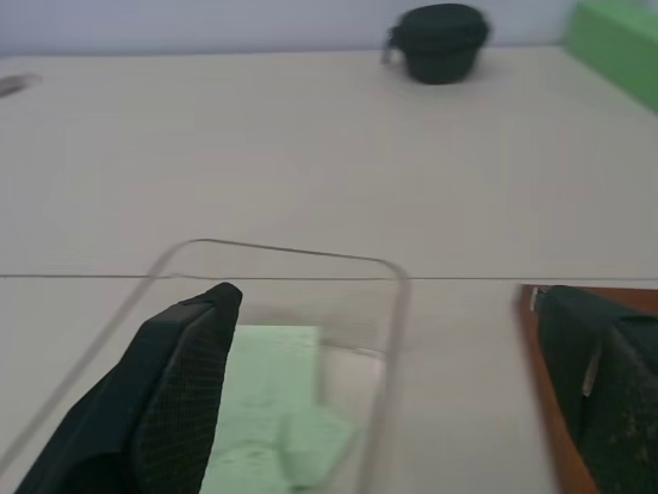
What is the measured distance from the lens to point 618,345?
0.221ft

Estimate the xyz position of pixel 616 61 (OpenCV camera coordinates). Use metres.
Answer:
(0.261, -0.169, 0.419)

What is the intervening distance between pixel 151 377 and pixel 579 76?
49.8 centimetres

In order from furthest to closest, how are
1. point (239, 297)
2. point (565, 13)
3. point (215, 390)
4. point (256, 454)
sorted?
point (565, 13)
point (256, 454)
point (239, 297)
point (215, 390)

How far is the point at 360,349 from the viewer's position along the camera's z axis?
0.215 m

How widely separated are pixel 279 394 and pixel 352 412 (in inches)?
1.21

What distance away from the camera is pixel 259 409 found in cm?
18.3

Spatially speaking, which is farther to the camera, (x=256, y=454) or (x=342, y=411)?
(x=342, y=411)

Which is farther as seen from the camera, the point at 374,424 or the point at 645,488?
the point at 374,424

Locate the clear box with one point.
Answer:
(326, 272)

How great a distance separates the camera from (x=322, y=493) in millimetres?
167

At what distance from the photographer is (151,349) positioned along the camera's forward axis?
0.069 meters

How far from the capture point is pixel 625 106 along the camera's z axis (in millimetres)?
389

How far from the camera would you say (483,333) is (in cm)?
21.4

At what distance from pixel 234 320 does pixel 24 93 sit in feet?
1.697

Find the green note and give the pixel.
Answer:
(272,427)

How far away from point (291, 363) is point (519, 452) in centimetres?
9.6

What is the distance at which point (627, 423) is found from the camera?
0.212ft

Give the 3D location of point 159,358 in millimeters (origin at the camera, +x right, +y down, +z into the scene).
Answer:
(-24, 16, 67)
